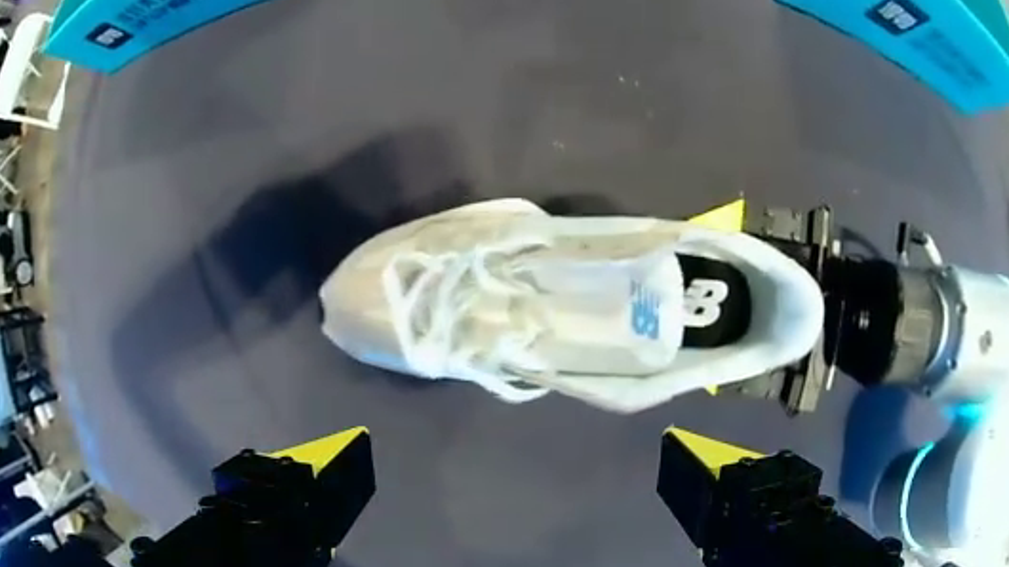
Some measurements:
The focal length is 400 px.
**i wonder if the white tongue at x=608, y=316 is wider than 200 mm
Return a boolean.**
False

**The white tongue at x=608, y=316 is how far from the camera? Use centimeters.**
18.0 cm

